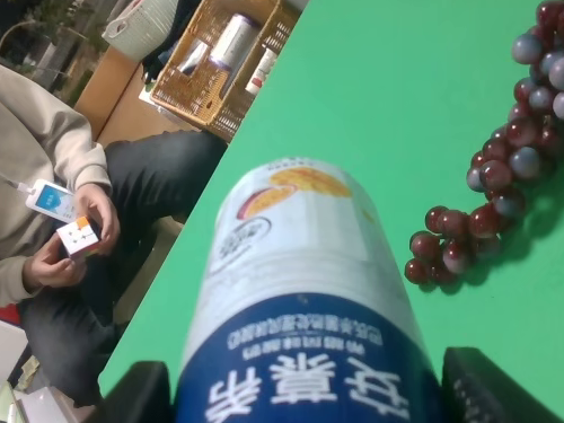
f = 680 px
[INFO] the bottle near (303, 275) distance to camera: 4.3 inches
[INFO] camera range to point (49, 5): 131.5 inches
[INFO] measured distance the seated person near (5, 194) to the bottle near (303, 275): 47.0 inches
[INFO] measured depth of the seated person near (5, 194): 47.3 inches
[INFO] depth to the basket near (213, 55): 50.6 inches
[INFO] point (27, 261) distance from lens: 46.3 inches
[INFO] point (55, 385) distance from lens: 47.6 inches
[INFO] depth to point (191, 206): 49.5 inches
